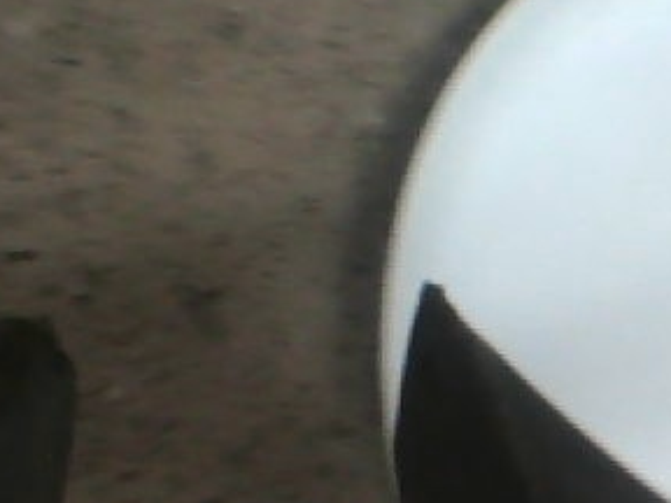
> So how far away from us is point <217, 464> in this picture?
Roughly 19.3cm.
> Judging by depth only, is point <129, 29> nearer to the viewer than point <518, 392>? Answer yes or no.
No.
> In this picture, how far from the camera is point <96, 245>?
Roughly 19.1cm.
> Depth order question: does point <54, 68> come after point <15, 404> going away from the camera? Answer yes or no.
Yes.
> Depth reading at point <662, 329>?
Roughly 21.2cm.
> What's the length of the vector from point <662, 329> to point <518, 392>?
Roughly 11.6cm.
